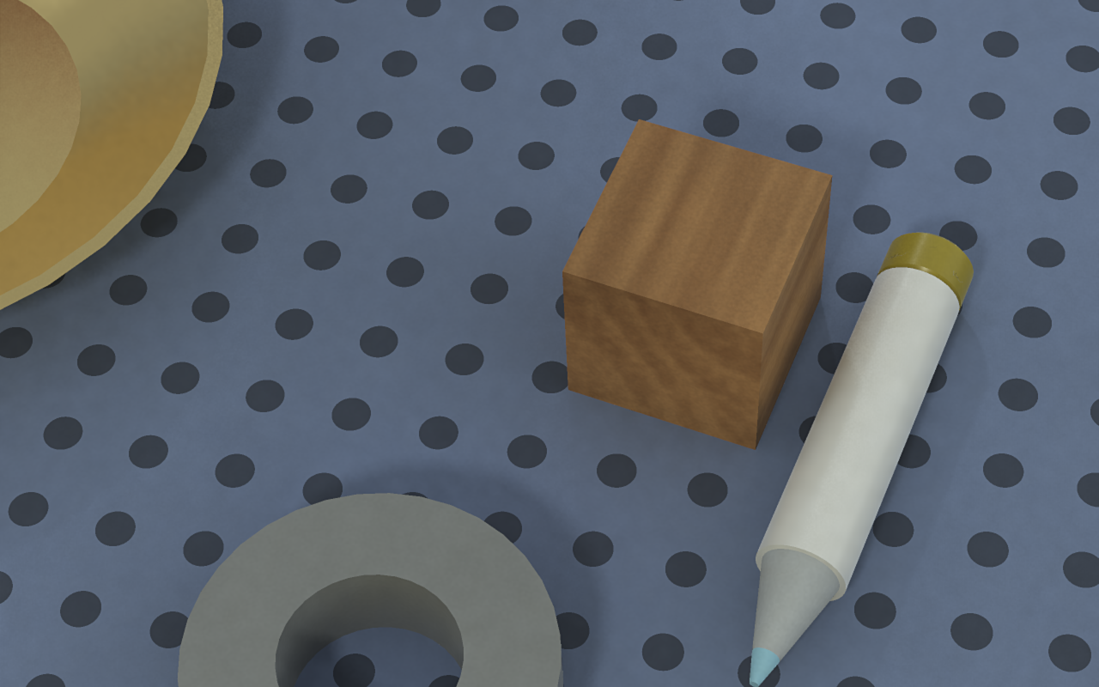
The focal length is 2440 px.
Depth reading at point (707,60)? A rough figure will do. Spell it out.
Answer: twenty inches
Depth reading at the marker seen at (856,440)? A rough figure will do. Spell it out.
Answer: seventeen inches
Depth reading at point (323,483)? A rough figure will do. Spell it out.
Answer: eighteen inches
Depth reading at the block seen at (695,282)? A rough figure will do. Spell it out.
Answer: seventeen inches
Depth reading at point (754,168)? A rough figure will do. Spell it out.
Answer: eighteen inches
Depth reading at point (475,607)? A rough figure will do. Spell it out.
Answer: sixteen inches
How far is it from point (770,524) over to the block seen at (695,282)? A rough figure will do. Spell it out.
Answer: two inches
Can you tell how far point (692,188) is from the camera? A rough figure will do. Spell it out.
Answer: eighteen inches
